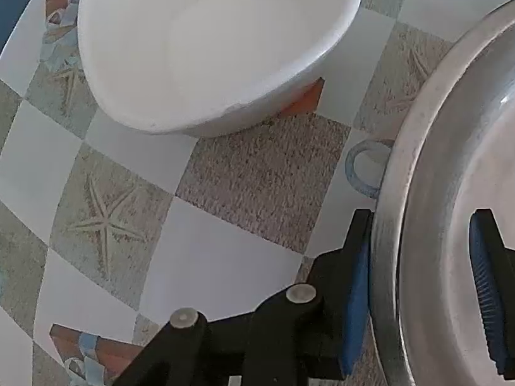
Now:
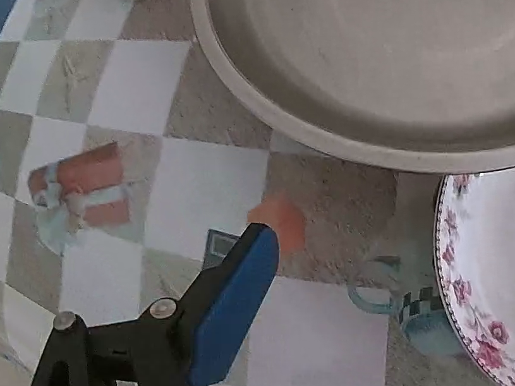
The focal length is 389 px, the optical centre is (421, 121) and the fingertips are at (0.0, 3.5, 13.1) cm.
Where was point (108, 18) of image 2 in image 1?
[159, 143]
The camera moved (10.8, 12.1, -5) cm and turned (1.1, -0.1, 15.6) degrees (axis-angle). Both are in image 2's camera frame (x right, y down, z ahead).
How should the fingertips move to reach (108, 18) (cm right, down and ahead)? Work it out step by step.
In image 1: (159, 143)
Lens distortion: too large to triangulate
Depth ≈ 20.5 cm
Right of the camera ≈ -22.6 cm
Down from the camera ≈ -7.4 cm
Offset = (right, down, depth) − fingertips = (-22.6, -7.4, 20.5) − (0.0, 3.5, 13.1) = (-22.6, -10.9, 7.4) cm
Would closing now pinch that exact spot? no
